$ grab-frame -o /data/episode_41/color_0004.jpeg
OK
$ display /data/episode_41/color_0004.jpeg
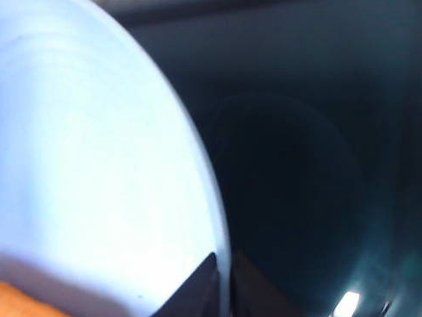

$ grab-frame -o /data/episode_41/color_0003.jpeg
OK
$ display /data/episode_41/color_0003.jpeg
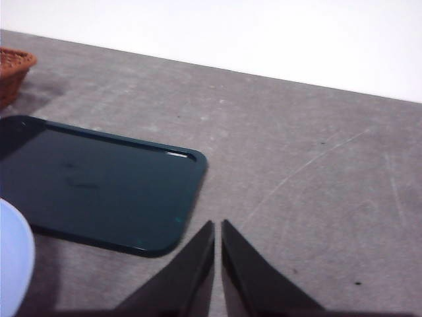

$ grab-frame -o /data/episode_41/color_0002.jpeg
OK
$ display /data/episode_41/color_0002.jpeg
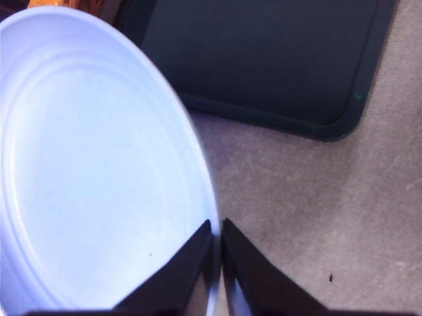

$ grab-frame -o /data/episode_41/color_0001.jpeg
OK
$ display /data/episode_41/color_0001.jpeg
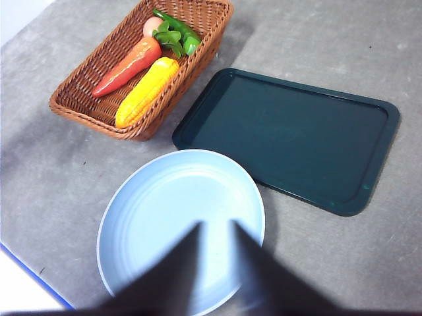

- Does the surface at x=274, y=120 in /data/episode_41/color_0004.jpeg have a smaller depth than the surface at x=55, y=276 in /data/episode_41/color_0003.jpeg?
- yes
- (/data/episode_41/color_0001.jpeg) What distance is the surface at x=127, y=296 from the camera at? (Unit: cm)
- 7.0 centimetres
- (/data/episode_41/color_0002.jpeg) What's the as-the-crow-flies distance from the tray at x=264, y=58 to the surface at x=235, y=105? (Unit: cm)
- 4.9 centimetres
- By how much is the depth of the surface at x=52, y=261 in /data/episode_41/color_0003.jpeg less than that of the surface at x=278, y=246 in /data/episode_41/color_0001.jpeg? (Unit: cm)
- 9.0 centimetres
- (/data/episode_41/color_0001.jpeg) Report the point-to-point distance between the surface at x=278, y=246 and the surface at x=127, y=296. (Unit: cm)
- 27.2 centimetres
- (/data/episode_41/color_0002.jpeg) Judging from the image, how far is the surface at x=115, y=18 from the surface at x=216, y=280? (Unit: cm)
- 31.5 centimetres
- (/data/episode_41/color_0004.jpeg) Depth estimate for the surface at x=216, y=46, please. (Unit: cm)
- 21.2 centimetres
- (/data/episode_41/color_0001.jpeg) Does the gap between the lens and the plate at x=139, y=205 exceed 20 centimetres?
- yes
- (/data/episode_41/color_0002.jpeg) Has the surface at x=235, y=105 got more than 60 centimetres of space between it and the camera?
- no
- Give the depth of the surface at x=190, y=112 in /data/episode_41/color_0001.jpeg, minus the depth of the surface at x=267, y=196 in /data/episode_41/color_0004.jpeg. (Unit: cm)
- 25.3 centimetres
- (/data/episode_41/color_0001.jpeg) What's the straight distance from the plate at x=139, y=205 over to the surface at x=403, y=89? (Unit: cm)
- 37.1 centimetres
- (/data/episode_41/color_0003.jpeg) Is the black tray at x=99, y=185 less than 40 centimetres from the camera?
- yes
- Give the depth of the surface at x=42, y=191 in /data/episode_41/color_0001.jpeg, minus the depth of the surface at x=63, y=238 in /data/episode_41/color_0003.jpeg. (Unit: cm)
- 19.9 centimetres
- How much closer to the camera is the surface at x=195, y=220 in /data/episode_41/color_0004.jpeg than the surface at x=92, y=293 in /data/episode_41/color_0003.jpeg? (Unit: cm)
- 8.3 centimetres
